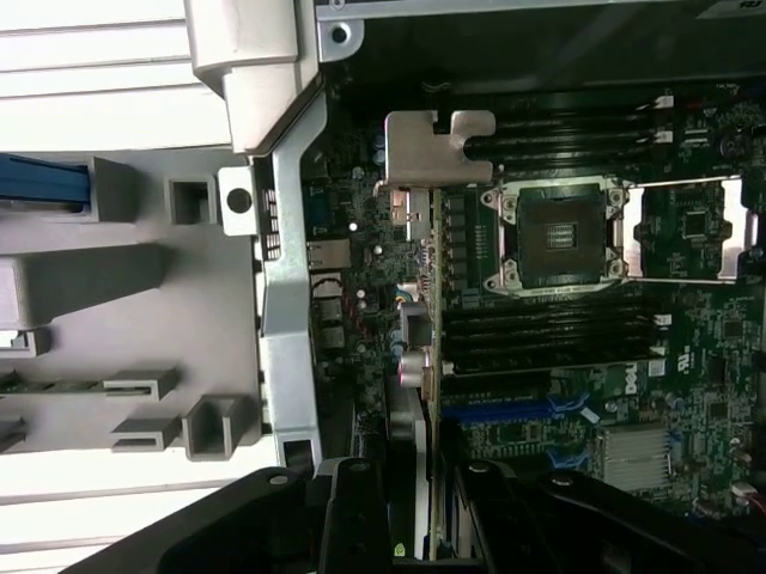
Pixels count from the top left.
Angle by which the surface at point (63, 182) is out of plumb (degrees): 1 deg
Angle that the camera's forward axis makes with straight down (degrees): 8 deg
